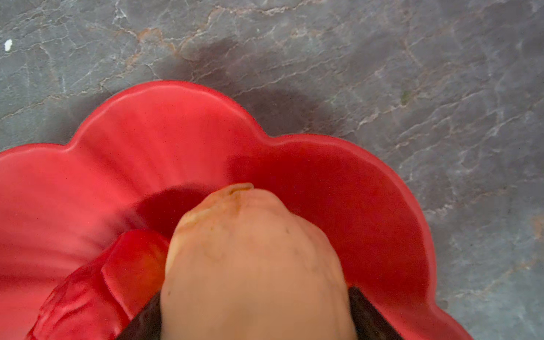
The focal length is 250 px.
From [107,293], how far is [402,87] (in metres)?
0.18

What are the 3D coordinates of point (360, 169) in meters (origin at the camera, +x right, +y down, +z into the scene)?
(0.035, 0.000, 0.103)

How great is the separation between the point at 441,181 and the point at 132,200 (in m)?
0.17

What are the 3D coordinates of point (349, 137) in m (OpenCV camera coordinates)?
(0.045, -0.018, 0.152)

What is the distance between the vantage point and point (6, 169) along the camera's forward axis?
0.332ft

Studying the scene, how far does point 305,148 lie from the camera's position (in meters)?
0.10

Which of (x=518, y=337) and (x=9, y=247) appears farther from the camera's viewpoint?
(x=518, y=337)

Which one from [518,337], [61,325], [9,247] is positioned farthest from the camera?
[518,337]

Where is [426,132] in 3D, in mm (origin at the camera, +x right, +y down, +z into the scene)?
(89, -21, 152)

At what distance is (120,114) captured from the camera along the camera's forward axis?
102mm

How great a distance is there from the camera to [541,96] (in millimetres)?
153

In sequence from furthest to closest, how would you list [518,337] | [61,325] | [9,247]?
[518,337] > [9,247] > [61,325]

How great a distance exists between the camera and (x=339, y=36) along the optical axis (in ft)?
0.50

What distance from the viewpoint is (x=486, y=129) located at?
0.15 m

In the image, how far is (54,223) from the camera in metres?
0.12

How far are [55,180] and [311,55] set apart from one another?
14.9 cm

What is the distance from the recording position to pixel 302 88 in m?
0.15

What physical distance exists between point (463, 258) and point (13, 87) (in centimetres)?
29.7

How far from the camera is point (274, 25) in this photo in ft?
0.50

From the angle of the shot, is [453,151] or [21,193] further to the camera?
[453,151]

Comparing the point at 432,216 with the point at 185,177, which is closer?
the point at 185,177

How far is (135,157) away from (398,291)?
0.13 meters

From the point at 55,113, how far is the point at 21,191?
6.8 centimetres
